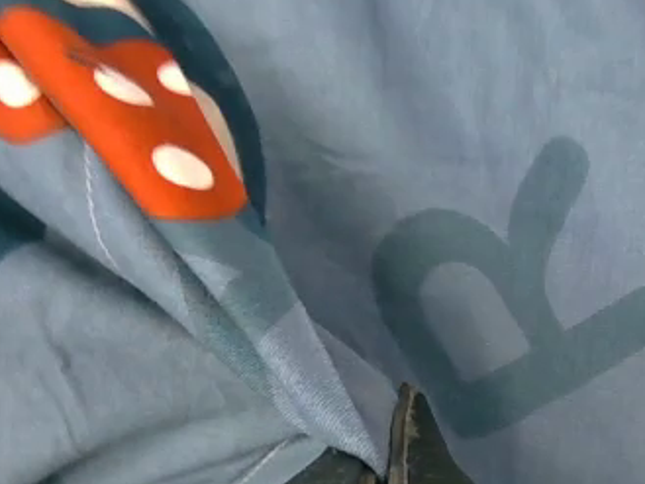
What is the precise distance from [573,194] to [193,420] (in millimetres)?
118

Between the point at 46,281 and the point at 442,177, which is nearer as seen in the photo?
the point at 46,281

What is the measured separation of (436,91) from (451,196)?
1.09 inches

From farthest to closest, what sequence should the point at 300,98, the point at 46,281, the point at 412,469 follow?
the point at 300,98 > the point at 46,281 > the point at 412,469

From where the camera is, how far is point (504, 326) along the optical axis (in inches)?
7.92

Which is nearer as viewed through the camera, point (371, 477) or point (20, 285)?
point (371, 477)

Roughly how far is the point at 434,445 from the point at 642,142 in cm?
13.5

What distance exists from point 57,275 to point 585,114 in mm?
140

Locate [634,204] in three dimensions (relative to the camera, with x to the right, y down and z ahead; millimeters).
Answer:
(87, -11, 207)

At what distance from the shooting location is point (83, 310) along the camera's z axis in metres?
0.156

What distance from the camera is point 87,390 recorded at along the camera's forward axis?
15.8 centimetres

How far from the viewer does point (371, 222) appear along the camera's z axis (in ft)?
0.648

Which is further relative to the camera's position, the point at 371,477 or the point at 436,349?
the point at 436,349

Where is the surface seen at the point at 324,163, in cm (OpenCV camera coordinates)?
(0.1, -1.9, 19.4)

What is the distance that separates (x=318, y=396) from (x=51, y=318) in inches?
2.50

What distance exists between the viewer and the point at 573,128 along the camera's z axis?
208 millimetres

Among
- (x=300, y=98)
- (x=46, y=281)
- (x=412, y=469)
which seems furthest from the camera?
(x=300, y=98)

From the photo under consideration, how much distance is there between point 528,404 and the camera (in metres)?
0.199

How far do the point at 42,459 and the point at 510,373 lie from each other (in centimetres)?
11.4

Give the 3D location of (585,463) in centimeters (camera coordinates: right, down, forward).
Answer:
(7.1, 6.0, 19.9)

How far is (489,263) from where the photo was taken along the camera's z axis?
202 mm

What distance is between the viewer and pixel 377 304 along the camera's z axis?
198 millimetres

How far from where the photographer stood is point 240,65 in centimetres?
18.9
